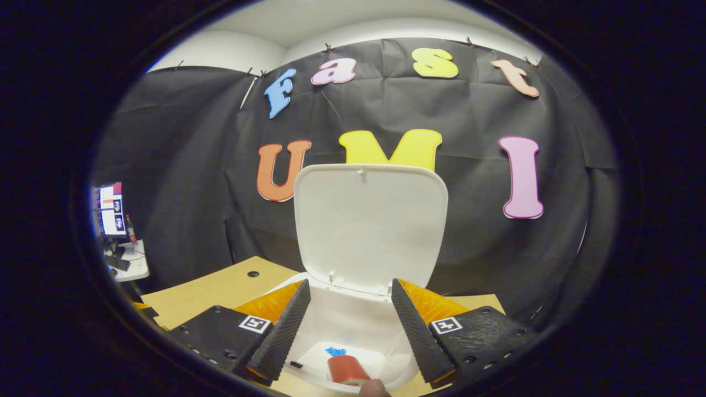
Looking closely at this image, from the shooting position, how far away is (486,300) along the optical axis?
413 millimetres

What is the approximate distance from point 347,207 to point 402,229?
7.1 centimetres

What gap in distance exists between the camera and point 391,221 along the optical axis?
0.638 ft

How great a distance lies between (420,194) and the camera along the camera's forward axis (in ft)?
0.576

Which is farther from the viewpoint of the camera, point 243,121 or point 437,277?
point 243,121

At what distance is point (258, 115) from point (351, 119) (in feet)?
2.064

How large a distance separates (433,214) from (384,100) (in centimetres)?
58.9

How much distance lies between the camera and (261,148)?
0.764 metres

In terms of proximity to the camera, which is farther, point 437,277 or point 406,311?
point 437,277

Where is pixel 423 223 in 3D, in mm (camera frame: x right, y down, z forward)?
(75, 24, 182)

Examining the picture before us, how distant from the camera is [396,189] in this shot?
7.20 inches

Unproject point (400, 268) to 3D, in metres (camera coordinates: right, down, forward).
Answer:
(0.057, 0.093, 0.204)

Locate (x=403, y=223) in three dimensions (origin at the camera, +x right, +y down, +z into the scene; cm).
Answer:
(5.4, 2.5, 19.0)

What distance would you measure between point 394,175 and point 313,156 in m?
0.552

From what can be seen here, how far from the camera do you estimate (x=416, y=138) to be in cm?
52.4

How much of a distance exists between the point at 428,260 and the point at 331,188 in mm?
154

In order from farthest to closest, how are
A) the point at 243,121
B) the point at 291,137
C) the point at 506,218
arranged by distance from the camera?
the point at 243,121 > the point at 291,137 > the point at 506,218

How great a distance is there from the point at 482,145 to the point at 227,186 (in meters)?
1.261

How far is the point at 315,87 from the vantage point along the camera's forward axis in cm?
64.9

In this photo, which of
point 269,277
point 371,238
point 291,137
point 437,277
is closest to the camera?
point 371,238

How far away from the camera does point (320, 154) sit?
64.7cm

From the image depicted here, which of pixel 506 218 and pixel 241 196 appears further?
pixel 241 196

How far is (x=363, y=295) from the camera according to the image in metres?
0.214
